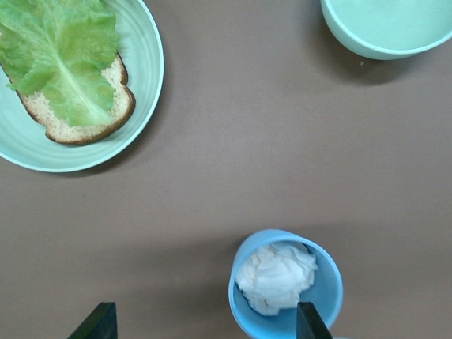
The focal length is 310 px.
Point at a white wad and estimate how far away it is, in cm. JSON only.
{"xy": [276, 276], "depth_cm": 25.5}
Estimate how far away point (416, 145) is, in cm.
31.0
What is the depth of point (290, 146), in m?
0.310
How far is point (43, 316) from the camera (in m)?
0.313
